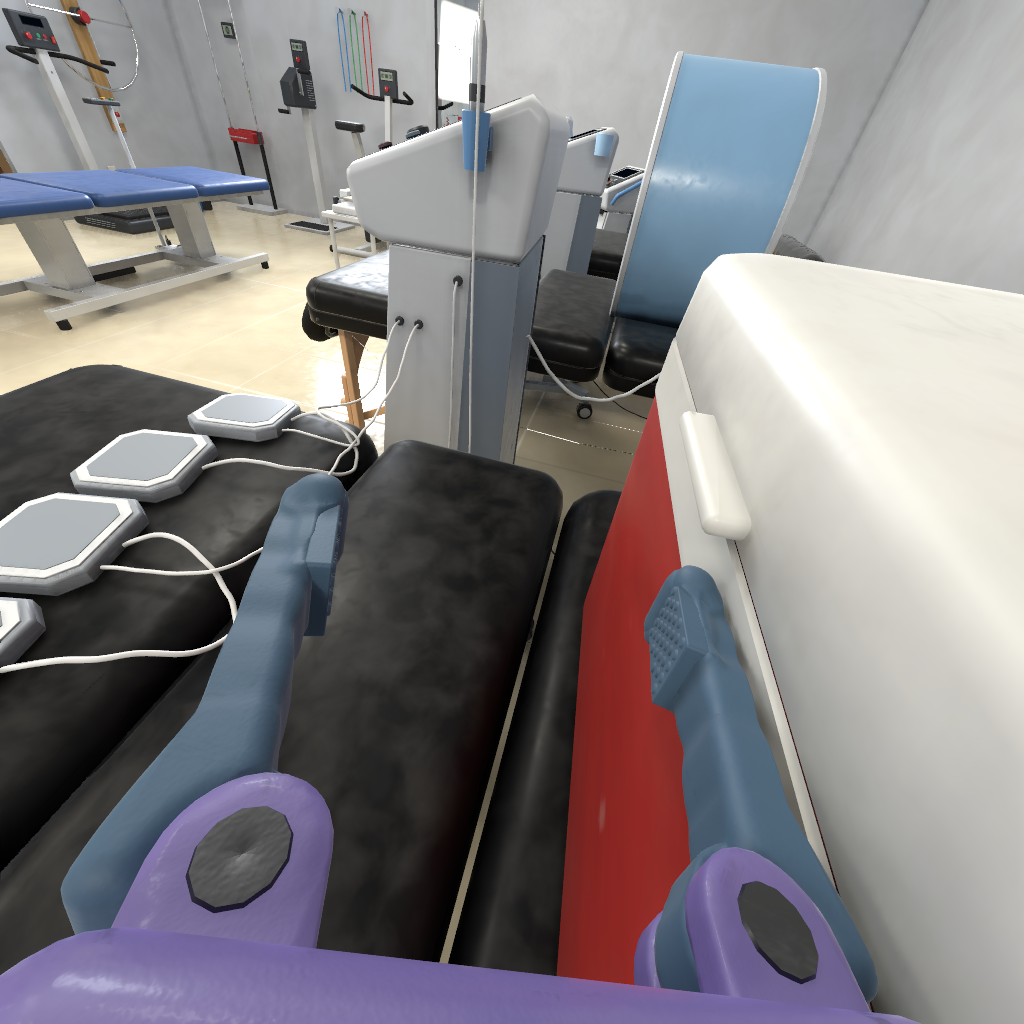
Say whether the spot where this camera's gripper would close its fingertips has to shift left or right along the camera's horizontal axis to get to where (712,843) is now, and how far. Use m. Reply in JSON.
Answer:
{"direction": "right", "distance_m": 0.035}

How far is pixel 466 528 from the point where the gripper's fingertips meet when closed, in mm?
396

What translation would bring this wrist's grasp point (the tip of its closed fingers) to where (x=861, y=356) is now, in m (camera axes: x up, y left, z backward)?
(0.061, -0.104, 0.012)

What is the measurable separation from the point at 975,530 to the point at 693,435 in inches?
3.79

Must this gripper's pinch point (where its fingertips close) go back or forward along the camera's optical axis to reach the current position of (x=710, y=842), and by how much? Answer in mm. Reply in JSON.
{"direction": "back", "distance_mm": 64}

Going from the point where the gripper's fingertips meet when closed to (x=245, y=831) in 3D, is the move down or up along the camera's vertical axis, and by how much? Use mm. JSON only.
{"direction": "down", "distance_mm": 20}

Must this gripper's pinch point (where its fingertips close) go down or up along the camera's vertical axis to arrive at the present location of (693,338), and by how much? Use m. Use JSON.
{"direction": "up", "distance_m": 0.110}

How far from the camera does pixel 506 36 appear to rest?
351.5cm

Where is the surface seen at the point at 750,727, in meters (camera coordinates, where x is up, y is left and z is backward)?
(-0.044, -0.049, -0.085)

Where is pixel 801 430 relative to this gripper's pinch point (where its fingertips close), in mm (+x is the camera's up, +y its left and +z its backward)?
(37, -79, 24)

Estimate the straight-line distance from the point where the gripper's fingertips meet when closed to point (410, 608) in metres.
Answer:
0.33

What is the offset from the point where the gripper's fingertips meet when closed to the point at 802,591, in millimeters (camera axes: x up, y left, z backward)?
(-3, -68, 39)

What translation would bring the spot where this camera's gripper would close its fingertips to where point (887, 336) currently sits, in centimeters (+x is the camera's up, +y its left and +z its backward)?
(7.5, -12.9, -0.6)

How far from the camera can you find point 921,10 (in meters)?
2.91

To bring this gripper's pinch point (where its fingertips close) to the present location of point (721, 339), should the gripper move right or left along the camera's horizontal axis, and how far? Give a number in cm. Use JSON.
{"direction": "right", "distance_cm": 9.5}

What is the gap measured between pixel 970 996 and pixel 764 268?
0.819 ft

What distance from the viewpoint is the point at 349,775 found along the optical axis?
32.0 cm

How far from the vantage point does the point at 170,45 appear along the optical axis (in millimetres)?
4076

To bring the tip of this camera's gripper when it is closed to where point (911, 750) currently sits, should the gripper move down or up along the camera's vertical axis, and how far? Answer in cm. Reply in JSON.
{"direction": "down", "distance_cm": 2.2}

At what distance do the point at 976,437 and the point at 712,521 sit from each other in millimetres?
57
